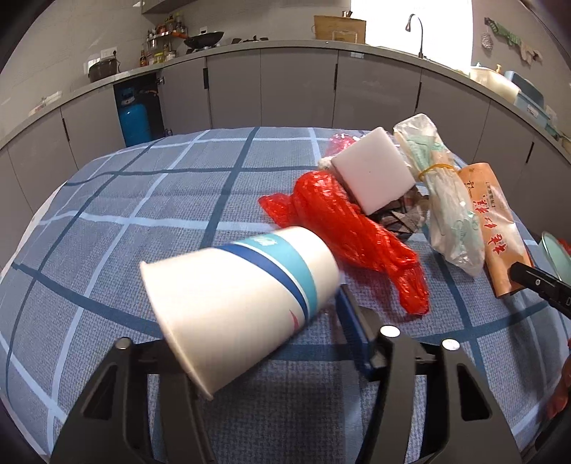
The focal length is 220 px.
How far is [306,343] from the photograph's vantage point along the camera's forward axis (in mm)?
118

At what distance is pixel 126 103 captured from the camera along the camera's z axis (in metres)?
1.10

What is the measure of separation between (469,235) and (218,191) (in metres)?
0.24

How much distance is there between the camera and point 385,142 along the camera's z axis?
0.15 metres

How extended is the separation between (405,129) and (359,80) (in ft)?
3.28

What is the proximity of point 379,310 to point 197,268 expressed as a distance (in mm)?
117

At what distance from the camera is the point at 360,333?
7.7 cm

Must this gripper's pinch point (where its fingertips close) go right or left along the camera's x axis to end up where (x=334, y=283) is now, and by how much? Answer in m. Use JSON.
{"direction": "right", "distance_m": 0.025}

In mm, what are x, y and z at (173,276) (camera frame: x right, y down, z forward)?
(-40, 15, 71)

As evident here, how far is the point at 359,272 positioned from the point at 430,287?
64mm

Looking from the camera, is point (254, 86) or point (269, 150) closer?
point (269, 150)

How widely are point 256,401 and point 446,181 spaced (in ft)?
0.67

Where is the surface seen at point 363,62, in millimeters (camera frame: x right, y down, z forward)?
(385, -851, 788)

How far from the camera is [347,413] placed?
86mm

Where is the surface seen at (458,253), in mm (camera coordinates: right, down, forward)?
(132, 15, 130)

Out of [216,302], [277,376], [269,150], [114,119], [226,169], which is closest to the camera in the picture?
[216,302]

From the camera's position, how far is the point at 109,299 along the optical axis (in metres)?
0.13

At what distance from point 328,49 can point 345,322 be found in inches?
47.84

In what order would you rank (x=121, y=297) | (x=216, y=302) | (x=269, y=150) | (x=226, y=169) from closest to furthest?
(x=216, y=302)
(x=121, y=297)
(x=226, y=169)
(x=269, y=150)

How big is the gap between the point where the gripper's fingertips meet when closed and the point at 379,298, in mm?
66

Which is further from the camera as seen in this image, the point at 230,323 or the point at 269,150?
the point at 269,150

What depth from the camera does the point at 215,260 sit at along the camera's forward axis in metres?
0.08

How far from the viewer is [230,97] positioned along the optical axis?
3.794 ft

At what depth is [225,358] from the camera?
0.220 ft

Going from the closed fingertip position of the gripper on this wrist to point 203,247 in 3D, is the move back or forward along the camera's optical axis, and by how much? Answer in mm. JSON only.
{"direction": "forward", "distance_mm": 43}

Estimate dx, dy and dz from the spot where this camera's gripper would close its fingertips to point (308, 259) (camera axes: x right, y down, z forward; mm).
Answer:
(11, -23, -31)
